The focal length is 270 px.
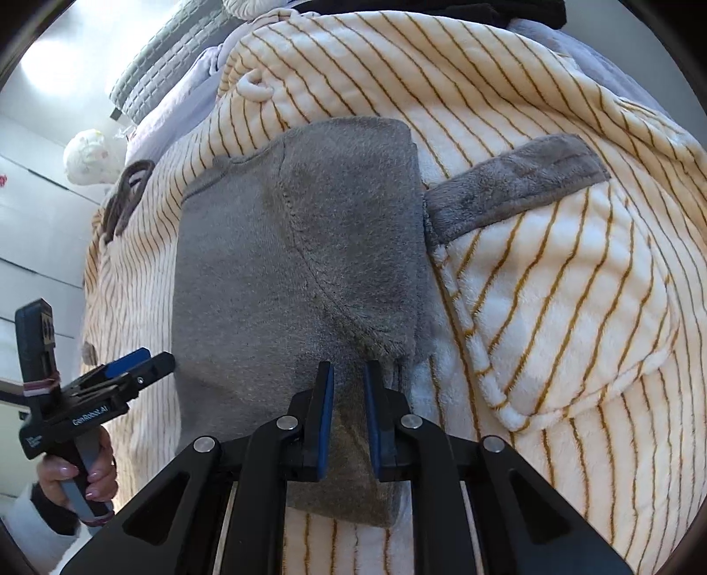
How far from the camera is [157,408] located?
0.253 m

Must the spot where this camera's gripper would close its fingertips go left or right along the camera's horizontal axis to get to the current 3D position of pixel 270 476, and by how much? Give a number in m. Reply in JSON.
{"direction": "left", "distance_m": 0.020}

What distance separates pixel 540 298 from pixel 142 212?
497mm

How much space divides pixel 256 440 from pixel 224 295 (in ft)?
0.425

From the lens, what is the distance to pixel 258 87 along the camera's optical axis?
199mm

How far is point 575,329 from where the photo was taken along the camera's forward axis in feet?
0.334

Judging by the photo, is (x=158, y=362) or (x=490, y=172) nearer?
(x=490, y=172)

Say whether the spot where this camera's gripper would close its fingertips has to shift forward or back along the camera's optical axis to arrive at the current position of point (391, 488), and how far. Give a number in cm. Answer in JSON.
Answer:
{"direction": "back", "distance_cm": 2.3}

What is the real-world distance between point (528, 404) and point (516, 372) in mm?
18

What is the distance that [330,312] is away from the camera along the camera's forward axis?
0.131 meters

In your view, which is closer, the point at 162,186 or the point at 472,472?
the point at 472,472

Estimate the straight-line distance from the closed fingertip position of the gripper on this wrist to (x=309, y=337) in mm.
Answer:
28

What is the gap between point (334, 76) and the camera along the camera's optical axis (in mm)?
180

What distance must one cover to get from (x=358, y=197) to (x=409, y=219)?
0.030 meters

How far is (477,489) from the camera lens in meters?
0.055

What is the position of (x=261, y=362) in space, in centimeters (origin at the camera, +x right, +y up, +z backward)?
(-5.0, -3.6, -14.7)

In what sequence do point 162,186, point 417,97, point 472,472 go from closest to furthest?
point 472,472 < point 417,97 < point 162,186

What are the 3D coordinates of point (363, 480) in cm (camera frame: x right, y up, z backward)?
(0.7, -8.7, -11.2)

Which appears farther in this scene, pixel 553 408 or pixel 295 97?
pixel 295 97

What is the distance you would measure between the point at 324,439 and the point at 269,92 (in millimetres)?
282

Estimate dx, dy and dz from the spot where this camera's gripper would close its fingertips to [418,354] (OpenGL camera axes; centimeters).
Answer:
(3.7, 0.7, -1.5)

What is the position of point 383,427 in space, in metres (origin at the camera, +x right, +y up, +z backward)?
(0.010, -0.038, -0.074)

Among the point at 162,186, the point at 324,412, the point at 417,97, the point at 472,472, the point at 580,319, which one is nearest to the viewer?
the point at 472,472

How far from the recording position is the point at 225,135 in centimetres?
23.1

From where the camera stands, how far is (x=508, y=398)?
0.363ft

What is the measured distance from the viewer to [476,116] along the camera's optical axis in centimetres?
15.9

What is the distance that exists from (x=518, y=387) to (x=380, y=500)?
0.087 metres
